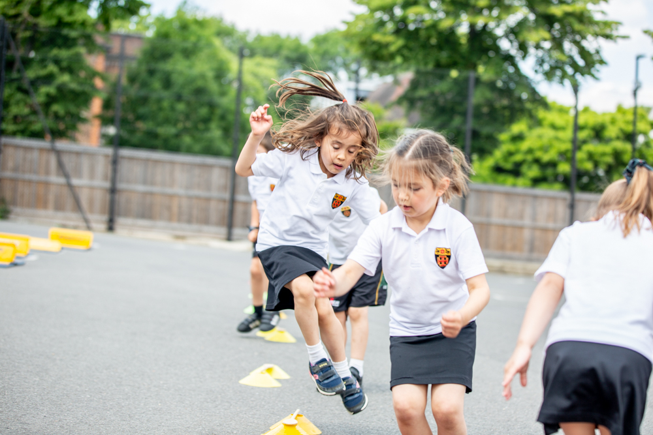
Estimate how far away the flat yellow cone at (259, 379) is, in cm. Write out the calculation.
Endpoints: (239, 382), (281, 384)
Real span ≈ 29.8 cm
Span in the image = √((281 − 239)² + (384 − 382)²) = 42 px
Focal length ≈ 570 px
Depth = focal length × real span / span in the image = 570 × 29.8 / 42 = 404.4 cm
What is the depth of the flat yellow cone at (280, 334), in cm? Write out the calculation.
Endpoints: (264, 337), (296, 340)
Real span ≈ 29.9 cm
Span in the image = √((296 − 264)² + (340 − 337)²) = 32 px
Depth = focal length × real span / span in the image = 570 × 29.9 / 32 = 532.6 cm
